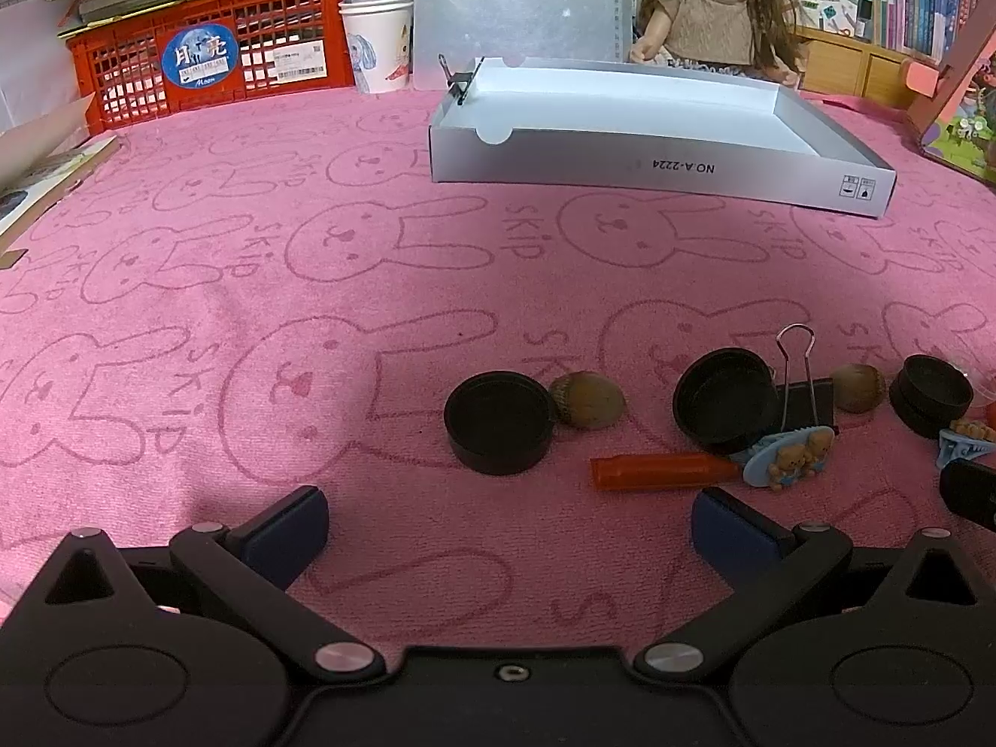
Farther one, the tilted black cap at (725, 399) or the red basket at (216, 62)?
the red basket

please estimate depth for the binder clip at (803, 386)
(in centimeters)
17.3 centimeters

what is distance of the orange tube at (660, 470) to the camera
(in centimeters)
15.8 centimeters

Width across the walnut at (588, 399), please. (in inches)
0.8 inches

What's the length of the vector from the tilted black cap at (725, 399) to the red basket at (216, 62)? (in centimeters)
63.9 centimeters

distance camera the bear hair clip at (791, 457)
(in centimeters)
15.5 centimeters

